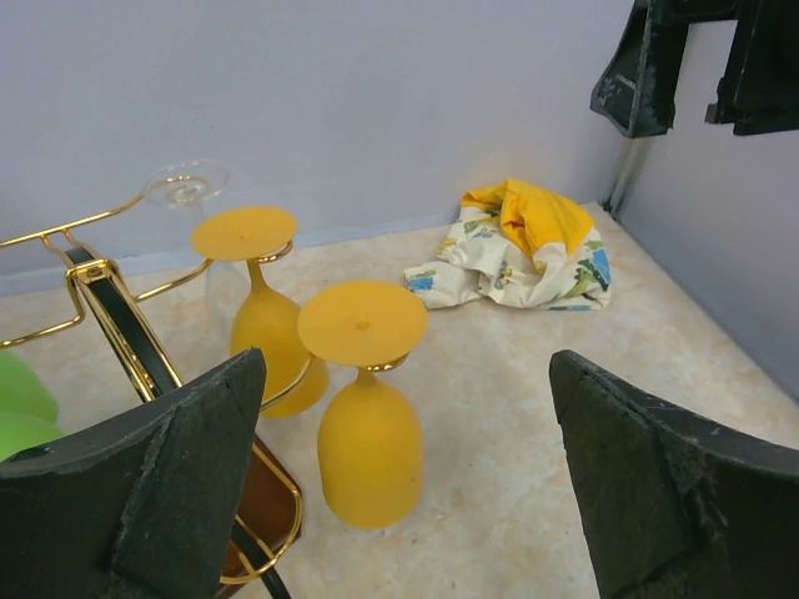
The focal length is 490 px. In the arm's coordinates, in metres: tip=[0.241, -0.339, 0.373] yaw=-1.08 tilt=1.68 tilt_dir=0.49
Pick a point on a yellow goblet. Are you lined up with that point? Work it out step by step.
Yellow goblet: pixel (365, 325)
Where the gripper would land if it went straight down: below the image
Offset right in the image ≈ -0.020 m
Offset up in the image ≈ 0.092 m
Image right, in the arm's axes = (cos(yaw), sin(yaw)) = (cos(-1.08), sin(-1.08)) = (0.471, -0.882)
Image up, in the arm's axes = (-sin(yaw), cos(yaw)) = (0.882, 0.471)
Move = offset right × image right + offset up × image up = -0.020 × (0.471, -0.882) + 0.092 × (0.882, 0.471) = (0.072, 0.061) m
Goal = tip + move = (0.241, -0.339) + (0.072, 0.061) = (0.313, -0.278) m
Distance to move = √(0.072² + 0.061²) = 0.094 m
Lined up (within 0.02 m)? 0.094 ≥ 0.02, so no
